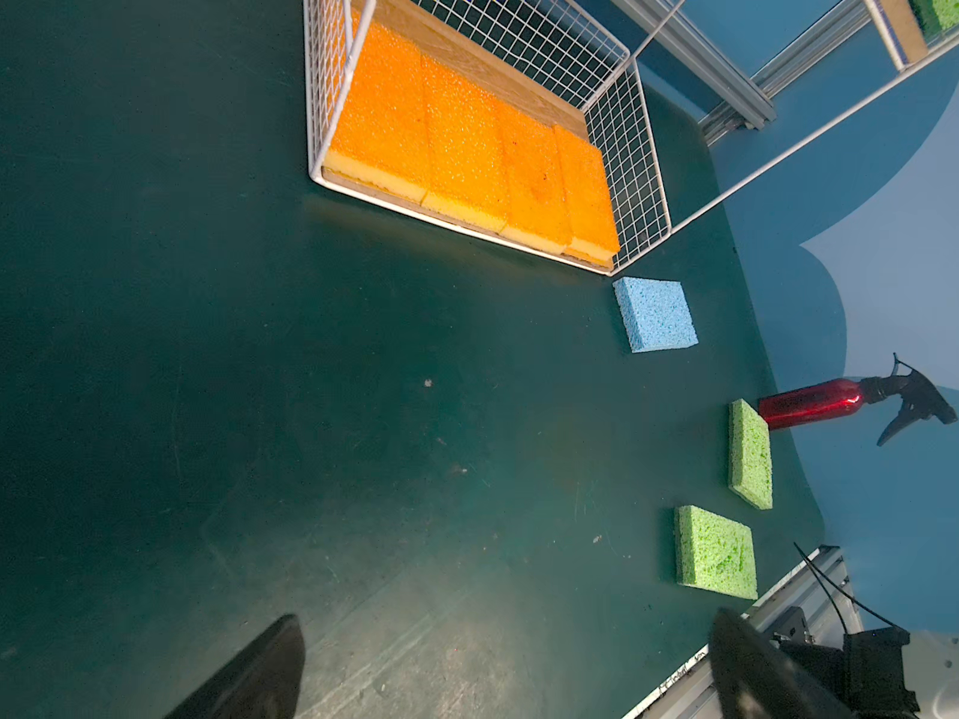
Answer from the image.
If fog creeps into the image from the top edge, which of the orange sponge at 469,178 or the green sponge at 712,547 is swallowed first? -> the orange sponge
To swap the places of the orange sponge at 469,178 and the green sponge at 712,547, which way in the image must the green sponge at 712,547 move, right or left? -> left
To widen the gap between the orange sponge at 469,178 and the blue sponge at 653,303 by moving only the orange sponge at 469,178, should it be shoved left or right in the image? -> left
A robot reported the blue sponge at 653,303 as the more distant object compared with the orange sponge at 469,178. Was that report accurate? -> yes
If pixels are streamed from the bottom row upward, does the orange sponge at 469,178 arrive after the green sponge at 712,547? -> yes
